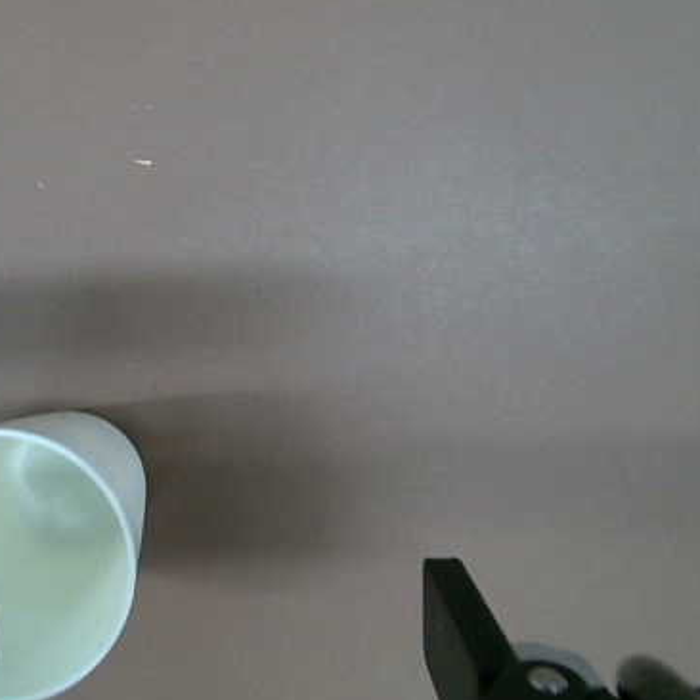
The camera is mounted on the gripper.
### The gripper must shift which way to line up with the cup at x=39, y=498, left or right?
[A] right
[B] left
B

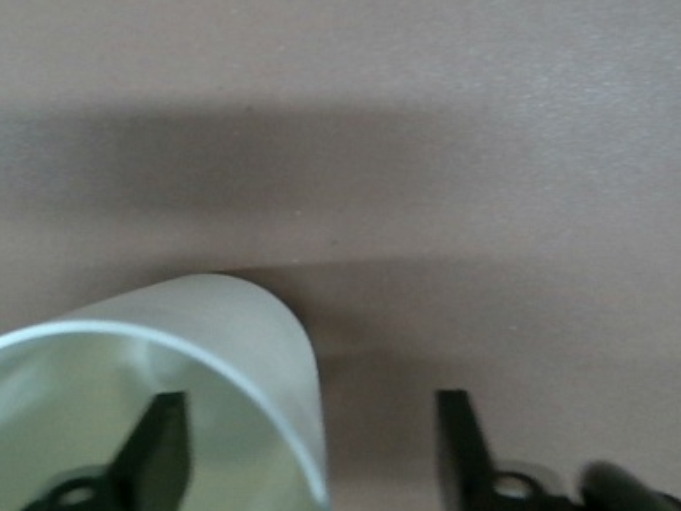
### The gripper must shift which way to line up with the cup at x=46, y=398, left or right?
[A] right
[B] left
B

